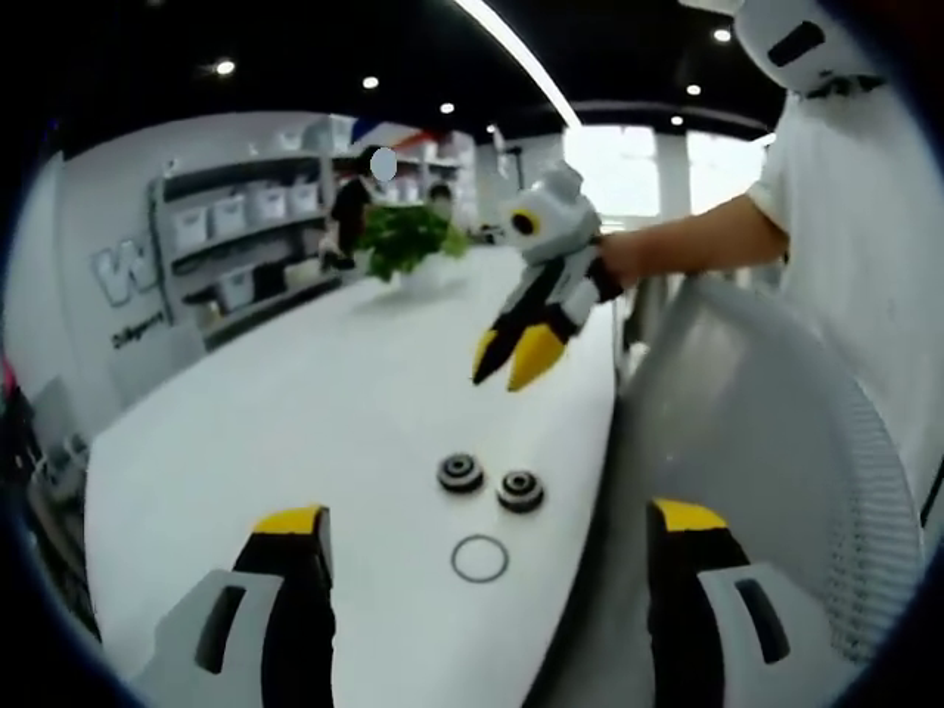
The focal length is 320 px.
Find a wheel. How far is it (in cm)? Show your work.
Pixel: (462, 472)
Edge pixels: (437, 473), (483, 473)
Span in pixels = 483 − 437 = 46 px
True span ≈ 4.3 cm
Depth = focal length × true span ÷ span in pixels = 320 × 4.3 ÷ 46 = 29.9 cm
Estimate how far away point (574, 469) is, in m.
0.291
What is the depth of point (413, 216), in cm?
84.7
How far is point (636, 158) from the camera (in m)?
3.741
